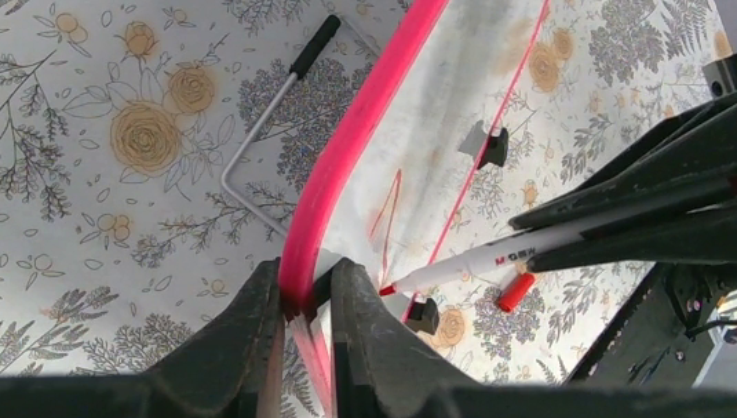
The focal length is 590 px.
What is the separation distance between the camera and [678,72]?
2.265 ft

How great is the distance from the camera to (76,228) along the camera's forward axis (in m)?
0.293

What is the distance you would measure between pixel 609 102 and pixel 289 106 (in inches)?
14.41

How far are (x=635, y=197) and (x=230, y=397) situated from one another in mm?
168

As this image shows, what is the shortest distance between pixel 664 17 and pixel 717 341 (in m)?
0.364

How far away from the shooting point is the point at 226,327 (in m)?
0.095

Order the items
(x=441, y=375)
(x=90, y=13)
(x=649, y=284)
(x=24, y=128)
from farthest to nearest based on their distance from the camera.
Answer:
(x=649, y=284) → (x=90, y=13) → (x=24, y=128) → (x=441, y=375)

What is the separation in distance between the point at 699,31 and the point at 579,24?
9.59 inches

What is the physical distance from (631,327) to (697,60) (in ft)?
1.145

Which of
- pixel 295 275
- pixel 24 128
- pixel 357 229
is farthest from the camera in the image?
pixel 24 128

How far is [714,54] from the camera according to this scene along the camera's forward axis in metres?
0.751

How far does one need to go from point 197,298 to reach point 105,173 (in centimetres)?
8.6

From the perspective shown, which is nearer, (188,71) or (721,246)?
(721,246)

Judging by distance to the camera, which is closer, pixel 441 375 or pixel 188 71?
pixel 441 375

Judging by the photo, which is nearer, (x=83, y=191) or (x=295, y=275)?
(x=295, y=275)

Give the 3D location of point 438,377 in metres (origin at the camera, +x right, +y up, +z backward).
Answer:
(0.009, -0.022, -0.078)

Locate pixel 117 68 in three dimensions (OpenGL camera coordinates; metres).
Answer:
(-0.138, 0.077, -0.313)

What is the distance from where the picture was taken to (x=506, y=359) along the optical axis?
1.569 ft

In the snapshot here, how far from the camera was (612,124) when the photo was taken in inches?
23.65

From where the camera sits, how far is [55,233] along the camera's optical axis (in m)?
0.287

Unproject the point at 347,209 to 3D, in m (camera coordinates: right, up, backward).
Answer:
(-0.005, 0.000, -0.140)

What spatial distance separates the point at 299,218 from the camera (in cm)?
11.5

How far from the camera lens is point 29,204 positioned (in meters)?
0.281
